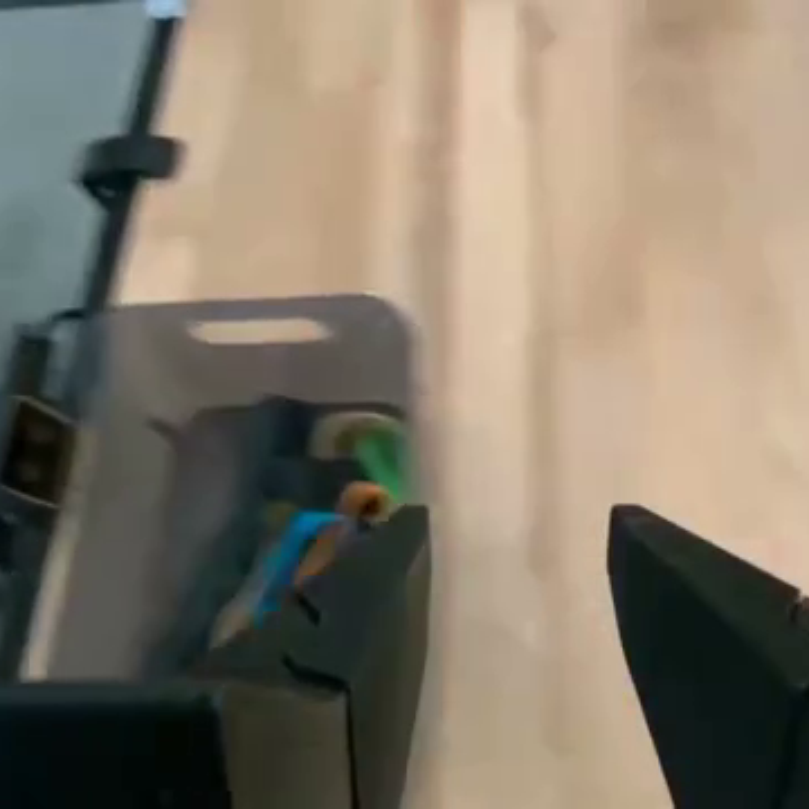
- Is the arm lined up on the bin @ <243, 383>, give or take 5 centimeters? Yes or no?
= No
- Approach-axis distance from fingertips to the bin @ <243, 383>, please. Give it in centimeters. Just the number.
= 22.1
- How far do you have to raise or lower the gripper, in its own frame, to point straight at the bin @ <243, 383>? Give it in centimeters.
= down by 5.1
